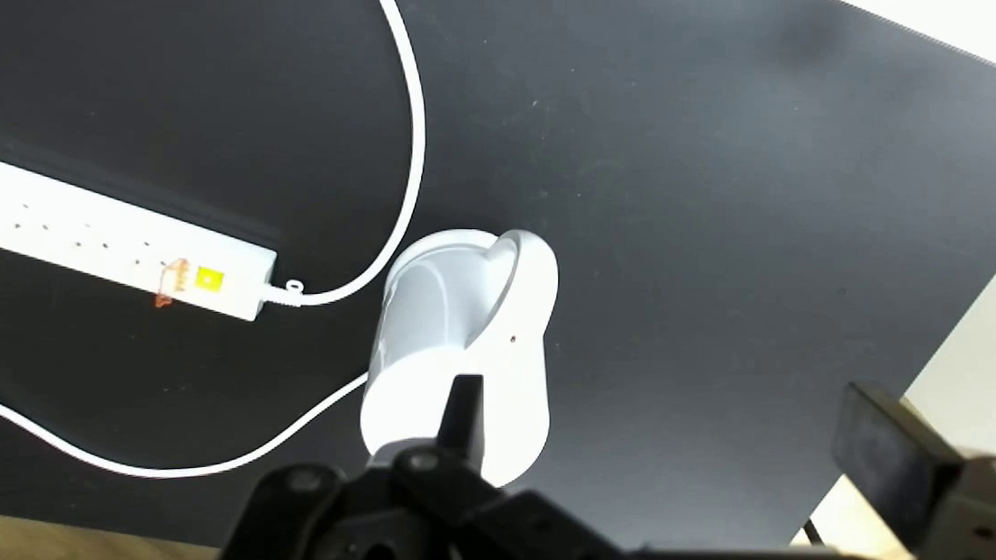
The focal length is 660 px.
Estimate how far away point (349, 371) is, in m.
0.612
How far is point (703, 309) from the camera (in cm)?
60.7
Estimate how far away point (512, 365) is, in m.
0.412
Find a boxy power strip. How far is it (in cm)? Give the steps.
Position in the image: (31, 215)
Opposite edges: (95, 275), (120, 201)
Size in pixels = sqrt((120 - 95)^2 + (275 - 201)^2) = 78 px
Actual size ≈ 6.0 cm
Depth = focal length * actual size / size in pixels = 660 * 6.0 / 78 = 50.8 cm
